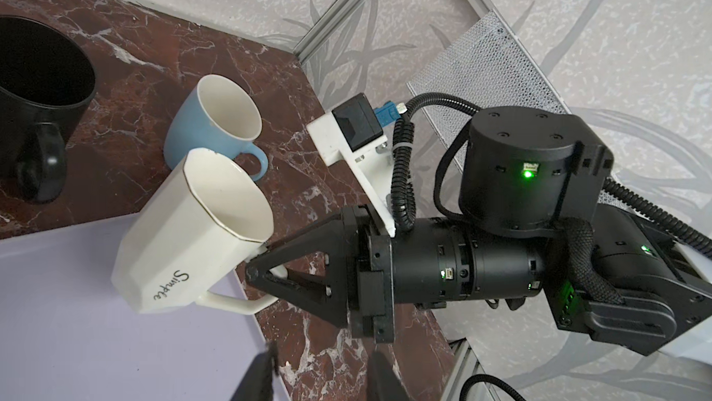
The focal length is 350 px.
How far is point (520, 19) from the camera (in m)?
0.65
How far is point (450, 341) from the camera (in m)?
0.76
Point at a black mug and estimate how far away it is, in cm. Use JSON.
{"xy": [26, 80], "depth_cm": 30.2}
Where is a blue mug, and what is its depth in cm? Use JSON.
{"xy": [209, 125], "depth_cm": 35.7}
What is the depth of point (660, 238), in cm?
23.5
